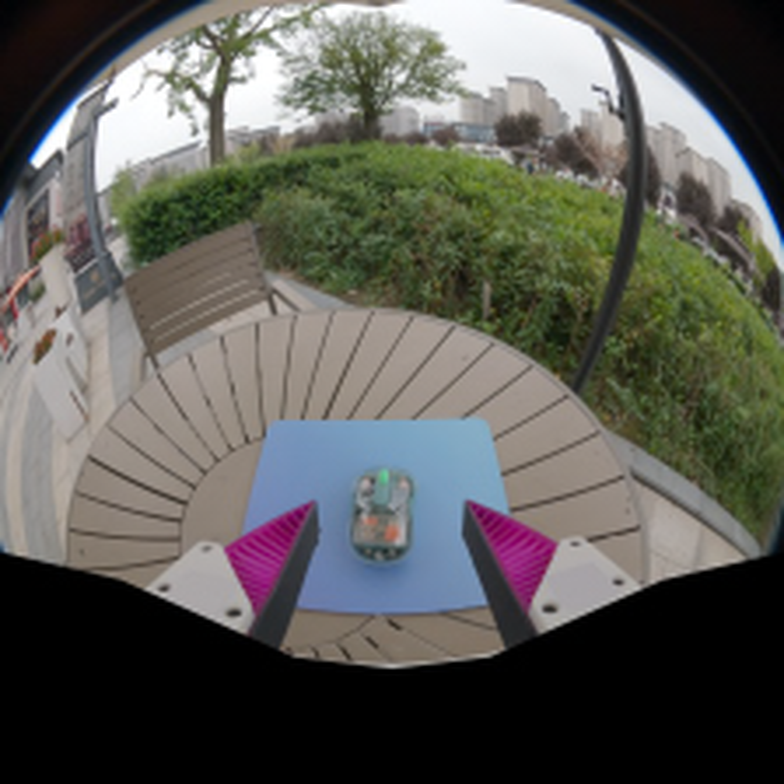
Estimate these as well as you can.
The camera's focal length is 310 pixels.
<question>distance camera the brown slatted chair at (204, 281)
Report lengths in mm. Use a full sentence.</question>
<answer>Looking through the camera, the brown slatted chair at (204, 281) is about 794 millimetres away.</answer>
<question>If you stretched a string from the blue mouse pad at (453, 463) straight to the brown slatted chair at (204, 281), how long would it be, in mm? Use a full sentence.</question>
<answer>The distance of the blue mouse pad at (453, 463) from the brown slatted chair at (204, 281) is about 922 millimetres.</answer>
